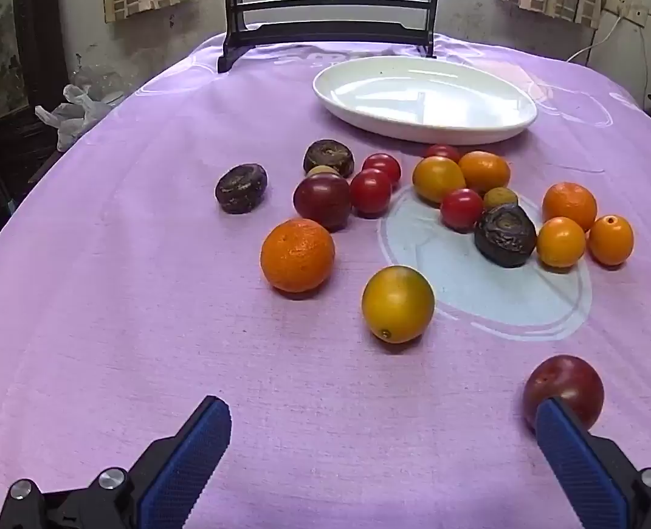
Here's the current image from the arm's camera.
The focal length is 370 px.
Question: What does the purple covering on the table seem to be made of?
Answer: It seems to be made of fabric.

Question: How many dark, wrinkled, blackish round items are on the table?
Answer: There are three dark, wrinkled items on the table.

Question: How far does the camera sit from the purple tablecloth at [83, 322], in centimetres? Digits only.
Answer: 21.3

Question: is the camera less than 30 cm away from the orange at [298, 255]
Answer yes or no.
Answer: Yes.

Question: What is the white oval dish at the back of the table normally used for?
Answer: It is normally used for serving or holding food.

Question: What is the Euclidean distance between the purple tablecloth at [83, 322] and the yellow fruit at [398, 303], in centimetres? Digits only.
Answer: 20.4

Question: depth of pixel [470, 495]
(Unit: centimetres) Digits only.
Answer: 13.2

